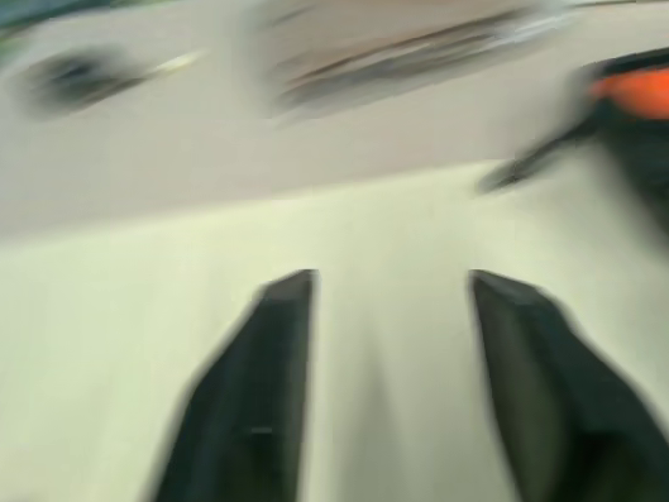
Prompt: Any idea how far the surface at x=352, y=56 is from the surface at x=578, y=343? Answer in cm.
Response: 30.9 centimeters

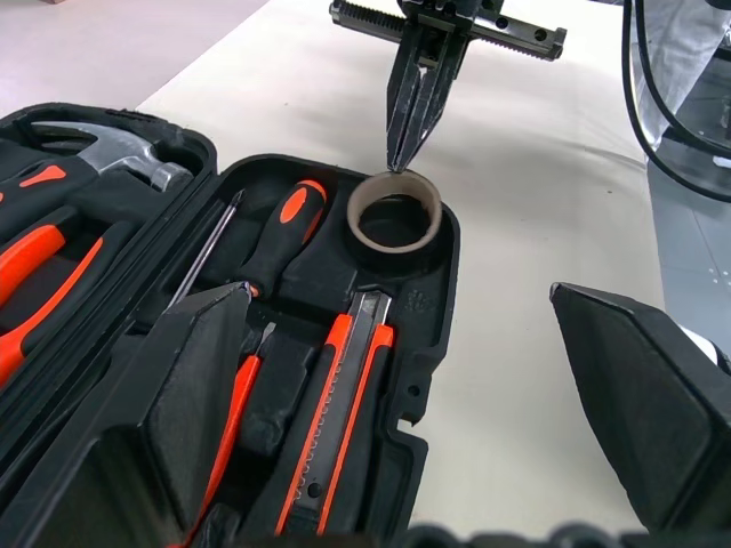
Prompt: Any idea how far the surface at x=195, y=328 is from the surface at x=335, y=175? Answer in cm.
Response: 20.6 centimeters

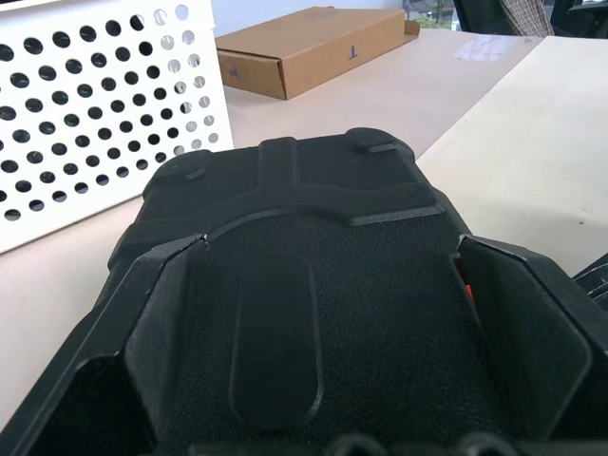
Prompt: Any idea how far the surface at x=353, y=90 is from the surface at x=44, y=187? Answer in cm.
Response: 28.4 centimeters

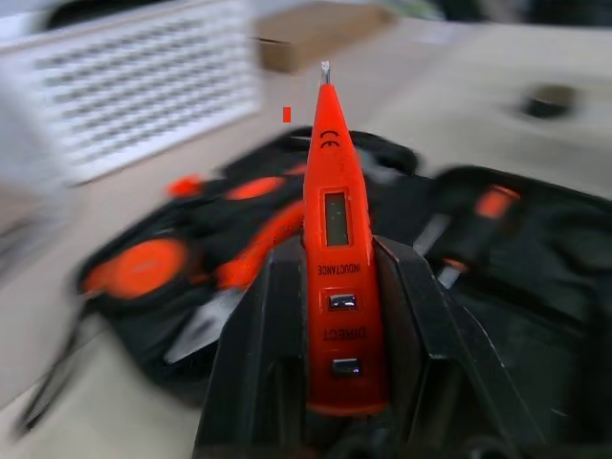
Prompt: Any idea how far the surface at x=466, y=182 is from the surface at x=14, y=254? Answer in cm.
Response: 34.4 centimeters

